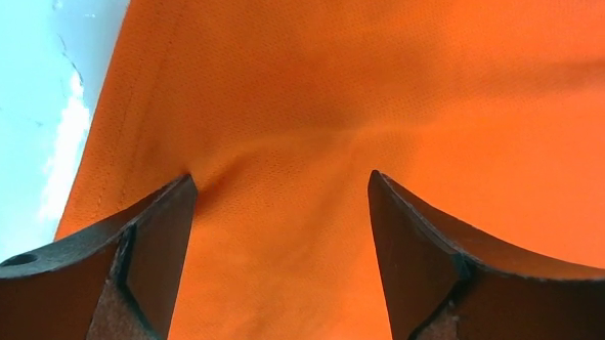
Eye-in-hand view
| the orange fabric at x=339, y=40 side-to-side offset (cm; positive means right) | 2.2 |
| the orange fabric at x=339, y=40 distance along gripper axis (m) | 0.039 |
